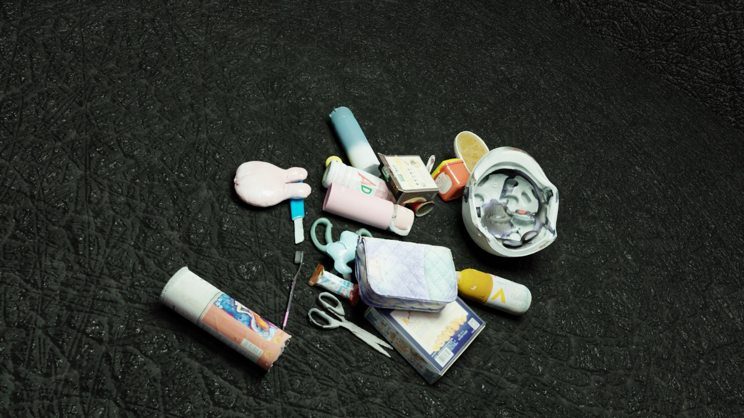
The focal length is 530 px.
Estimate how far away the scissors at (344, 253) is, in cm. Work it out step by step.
Edges: (317, 219), (350, 280)
Actual size across the line of sight ≈ 14.6 cm
Apparent size = √((350 - 317)² + (280 - 219)²) = 69 px
Distance = focal length × actual size / apparent size = 530 × 14.6 / 69 = 112.1 cm
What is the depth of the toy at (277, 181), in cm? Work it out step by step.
Edges: (233, 180), (311, 191)
Actual size across the line of sight ≈ 16.7 cm
Apparent size = √((311 - 233)² + (191 - 180)²) = 79 px
Distance = focal length × actual size / apparent size = 530 × 16.7 / 79 = 112.0 cm
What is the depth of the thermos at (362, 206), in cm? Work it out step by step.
Edges: (325, 196), (413, 224)
Actual size across the line of sight ≈ 20.2 cm
Apparent size = √((413 - 325)² + (224 - 196)²) = 92 px
Distance = focal length × actual size / apparent size = 530 × 20.2 / 92 = 116.4 cm
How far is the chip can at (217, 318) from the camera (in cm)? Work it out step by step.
Edges: (167, 281), (280, 355)
Actual size across the line of sight ≈ 22.3 cm
Apparent size = √((280 - 167)² + (355 - 281)²) = 135 px
Distance = focal length × actual size / apparent size = 530 × 22.3 / 135 = 87.5 cm
